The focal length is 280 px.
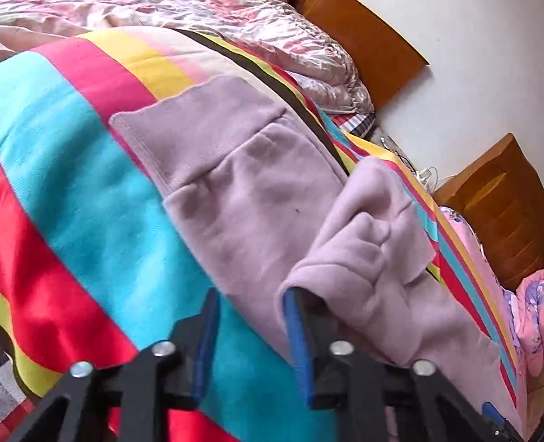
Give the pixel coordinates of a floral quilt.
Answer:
(120, 1)

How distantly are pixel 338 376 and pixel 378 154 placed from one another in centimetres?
50.1

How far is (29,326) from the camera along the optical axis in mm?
89

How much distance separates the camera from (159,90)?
0.566ft

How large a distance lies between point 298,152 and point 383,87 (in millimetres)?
1461

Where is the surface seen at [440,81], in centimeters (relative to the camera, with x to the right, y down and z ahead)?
(95.7, -77.7, 119.7)

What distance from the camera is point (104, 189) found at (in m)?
0.130

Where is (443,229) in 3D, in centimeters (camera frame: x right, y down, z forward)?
(35.1, 1.4, 48.9)

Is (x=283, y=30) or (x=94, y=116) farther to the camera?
(x=283, y=30)

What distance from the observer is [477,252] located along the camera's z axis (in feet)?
3.844

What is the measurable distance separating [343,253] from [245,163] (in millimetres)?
82

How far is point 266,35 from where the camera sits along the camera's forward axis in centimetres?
99.9

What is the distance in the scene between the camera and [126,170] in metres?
0.140

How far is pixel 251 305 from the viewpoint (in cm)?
14.4

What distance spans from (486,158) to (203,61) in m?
1.659

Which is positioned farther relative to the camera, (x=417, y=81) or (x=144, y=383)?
(x=417, y=81)

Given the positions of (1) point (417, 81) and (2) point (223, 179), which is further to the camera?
(1) point (417, 81)

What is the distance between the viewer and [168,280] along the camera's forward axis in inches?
5.11
